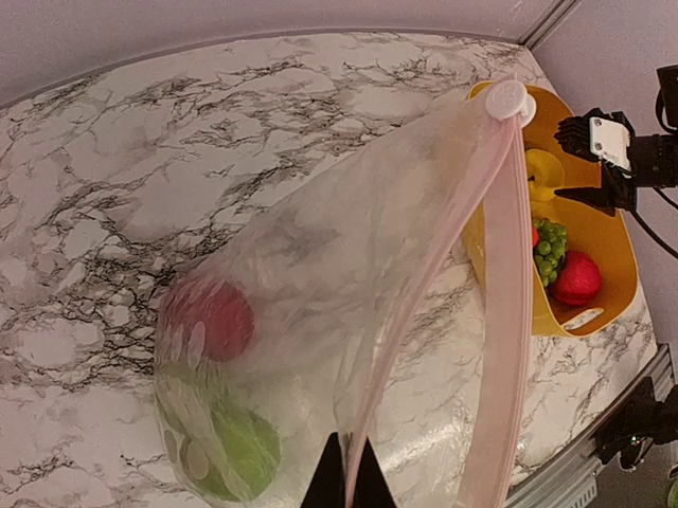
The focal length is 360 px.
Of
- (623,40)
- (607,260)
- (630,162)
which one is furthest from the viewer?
(623,40)

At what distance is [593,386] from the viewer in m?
0.442

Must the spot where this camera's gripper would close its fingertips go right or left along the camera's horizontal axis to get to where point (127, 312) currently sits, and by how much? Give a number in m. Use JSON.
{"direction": "left", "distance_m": 0.222}

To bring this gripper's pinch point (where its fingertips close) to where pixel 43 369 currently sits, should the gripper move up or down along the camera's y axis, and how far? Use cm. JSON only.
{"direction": "down", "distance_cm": 6.2}

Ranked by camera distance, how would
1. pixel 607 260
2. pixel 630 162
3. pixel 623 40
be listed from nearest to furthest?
pixel 630 162, pixel 607 260, pixel 623 40

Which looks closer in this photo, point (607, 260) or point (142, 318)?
point (142, 318)

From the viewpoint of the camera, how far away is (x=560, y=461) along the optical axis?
0.395m

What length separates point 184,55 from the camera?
0.403 meters

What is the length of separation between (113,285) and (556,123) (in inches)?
23.55

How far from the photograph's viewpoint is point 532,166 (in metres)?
0.430

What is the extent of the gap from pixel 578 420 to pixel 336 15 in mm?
723

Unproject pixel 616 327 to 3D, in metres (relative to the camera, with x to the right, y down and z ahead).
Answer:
(0.463, 0.114, 0.485)

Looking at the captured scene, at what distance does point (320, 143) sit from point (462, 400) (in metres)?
0.349

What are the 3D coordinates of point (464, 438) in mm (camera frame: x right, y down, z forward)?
(139, 208, 369)

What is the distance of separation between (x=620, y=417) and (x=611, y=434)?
1.40 inches

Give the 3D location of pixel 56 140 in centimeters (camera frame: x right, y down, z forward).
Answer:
(-36.3, -15.2, 33.0)

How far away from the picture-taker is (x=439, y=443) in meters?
0.361

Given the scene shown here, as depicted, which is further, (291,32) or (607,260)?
(291,32)

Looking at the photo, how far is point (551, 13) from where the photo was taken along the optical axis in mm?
540

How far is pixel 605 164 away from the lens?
0.295 m

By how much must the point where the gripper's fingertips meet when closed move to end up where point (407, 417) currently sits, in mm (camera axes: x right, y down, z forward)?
(66, 117, 267)

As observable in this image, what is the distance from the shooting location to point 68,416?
269 mm

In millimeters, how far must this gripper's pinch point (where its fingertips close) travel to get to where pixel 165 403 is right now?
271

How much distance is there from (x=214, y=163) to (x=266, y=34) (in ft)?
0.776

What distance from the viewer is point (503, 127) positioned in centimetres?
10.3

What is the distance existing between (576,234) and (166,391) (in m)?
0.549

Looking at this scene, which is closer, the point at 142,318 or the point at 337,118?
the point at 142,318
